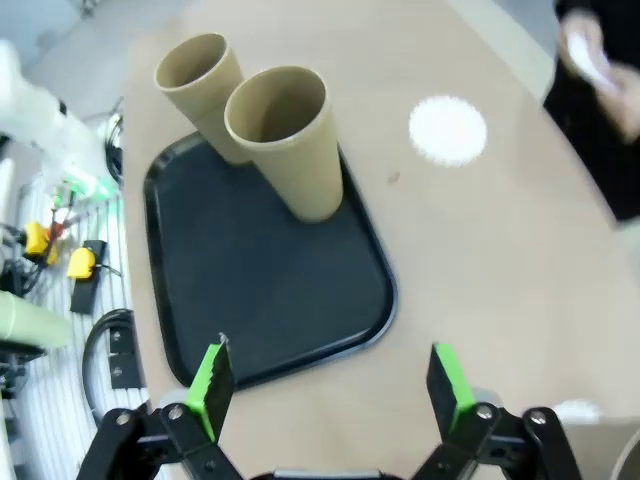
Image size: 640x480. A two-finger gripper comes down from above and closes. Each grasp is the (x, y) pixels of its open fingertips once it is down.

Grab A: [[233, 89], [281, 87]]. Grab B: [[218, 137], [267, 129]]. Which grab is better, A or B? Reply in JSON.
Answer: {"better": "B", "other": "finger_hits_object"}

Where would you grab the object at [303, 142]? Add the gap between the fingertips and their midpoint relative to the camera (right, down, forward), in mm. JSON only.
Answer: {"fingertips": [[236, 158], [342, 135]], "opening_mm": 90, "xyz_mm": [-28, -87, 285]}

